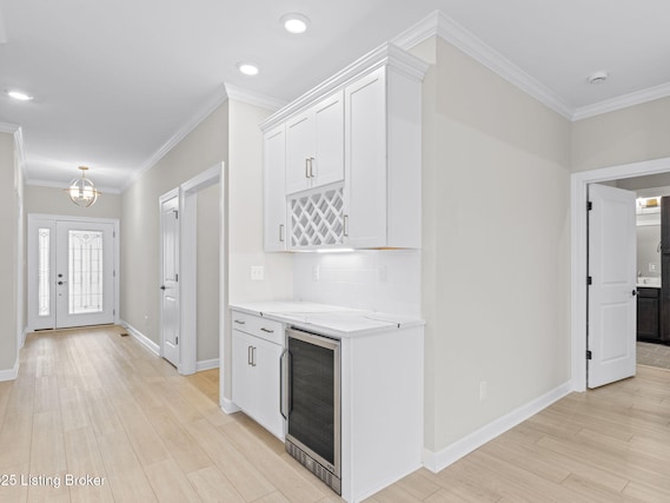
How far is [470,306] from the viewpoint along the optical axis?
261 centimetres

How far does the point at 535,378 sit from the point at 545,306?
2.00ft

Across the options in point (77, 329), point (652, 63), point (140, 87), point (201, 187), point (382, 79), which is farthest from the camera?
point (77, 329)

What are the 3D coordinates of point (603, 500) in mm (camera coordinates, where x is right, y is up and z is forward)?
(1411, -1304, 2047)

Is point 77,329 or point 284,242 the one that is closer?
point 284,242

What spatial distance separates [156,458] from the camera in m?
2.58

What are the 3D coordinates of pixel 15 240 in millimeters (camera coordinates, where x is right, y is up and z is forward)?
(-3759, 125, 4869)

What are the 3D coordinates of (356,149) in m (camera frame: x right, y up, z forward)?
(0.13, 0.63, 2.47)

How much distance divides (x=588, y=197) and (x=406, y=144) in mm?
2356

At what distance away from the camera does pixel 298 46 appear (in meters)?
2.75

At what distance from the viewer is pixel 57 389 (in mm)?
3978

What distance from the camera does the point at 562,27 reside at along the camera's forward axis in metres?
2.43

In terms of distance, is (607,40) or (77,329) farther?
(77,329)

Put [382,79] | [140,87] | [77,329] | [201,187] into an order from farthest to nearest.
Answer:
[77,329]
[201,187]
[140,87]
[382,79]

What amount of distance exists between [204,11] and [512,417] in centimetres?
342

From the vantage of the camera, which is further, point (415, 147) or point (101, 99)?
point (101, 99)

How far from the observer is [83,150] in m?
5.37

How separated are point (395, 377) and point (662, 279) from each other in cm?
549

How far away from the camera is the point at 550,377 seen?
11.1 feet

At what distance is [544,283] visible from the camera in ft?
11.0

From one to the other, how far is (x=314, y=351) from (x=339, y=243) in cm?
72

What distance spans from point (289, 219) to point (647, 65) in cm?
289

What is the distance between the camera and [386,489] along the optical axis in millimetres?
2184
